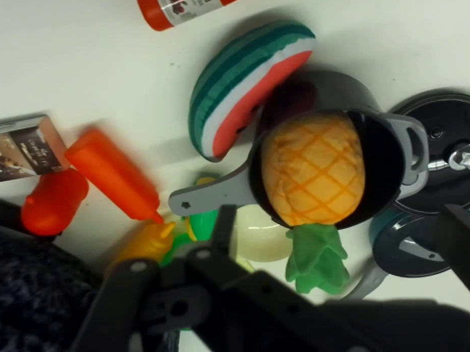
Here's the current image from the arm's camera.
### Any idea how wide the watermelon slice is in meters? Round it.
0.05 meters.

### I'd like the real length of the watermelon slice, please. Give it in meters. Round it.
0.12 meters.

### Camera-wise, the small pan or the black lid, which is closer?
The black lid.

